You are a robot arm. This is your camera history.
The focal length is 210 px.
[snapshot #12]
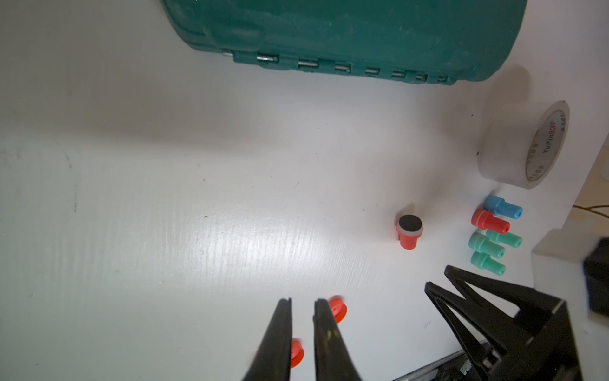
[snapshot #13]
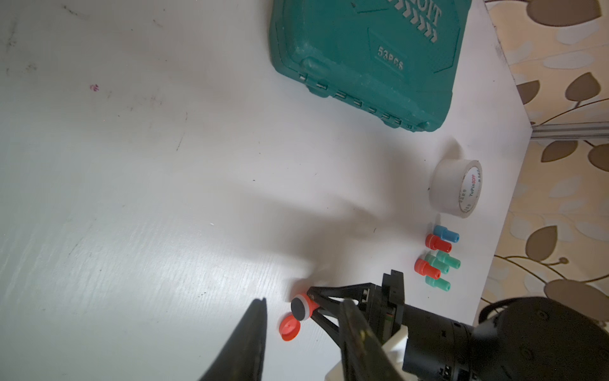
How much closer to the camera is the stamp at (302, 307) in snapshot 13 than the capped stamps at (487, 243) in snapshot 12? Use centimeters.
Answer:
6.4 cm
